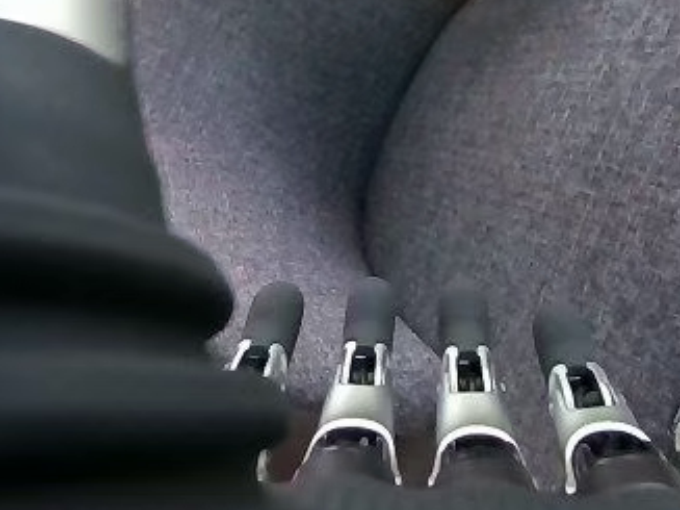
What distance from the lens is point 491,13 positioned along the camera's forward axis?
773 mm

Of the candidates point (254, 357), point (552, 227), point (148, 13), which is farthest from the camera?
point (148, 13)

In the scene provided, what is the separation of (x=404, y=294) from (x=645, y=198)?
0.316m

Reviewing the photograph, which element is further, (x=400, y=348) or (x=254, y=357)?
(x=400, y=348)

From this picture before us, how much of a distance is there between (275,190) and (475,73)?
0.989ft

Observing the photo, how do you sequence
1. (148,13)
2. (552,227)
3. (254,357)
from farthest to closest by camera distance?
(148,13), (552,227), (254,357)

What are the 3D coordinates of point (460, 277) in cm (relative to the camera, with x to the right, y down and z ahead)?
(11.8, 2.0, 64.3)

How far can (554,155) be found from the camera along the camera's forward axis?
573 mm

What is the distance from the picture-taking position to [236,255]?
0.721 metres

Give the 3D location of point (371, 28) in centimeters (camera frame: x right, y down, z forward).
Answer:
(4.1, -33.2, 90.6)

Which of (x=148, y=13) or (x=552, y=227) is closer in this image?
(x=552, y=227)

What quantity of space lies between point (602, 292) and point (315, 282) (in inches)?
13.03

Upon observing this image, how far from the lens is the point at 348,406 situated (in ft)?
0.405

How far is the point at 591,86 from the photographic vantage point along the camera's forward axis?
55.7 cm

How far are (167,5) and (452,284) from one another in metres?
0.573

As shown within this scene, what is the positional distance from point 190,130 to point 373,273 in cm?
31.3

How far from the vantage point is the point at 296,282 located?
71.0cm

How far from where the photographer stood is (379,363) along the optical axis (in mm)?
138

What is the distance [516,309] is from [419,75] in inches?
18.59

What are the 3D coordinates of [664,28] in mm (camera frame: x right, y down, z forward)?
(270, -190, 507)

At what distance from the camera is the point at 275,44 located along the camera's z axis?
2.962 feet

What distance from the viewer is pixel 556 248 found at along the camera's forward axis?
535 mm
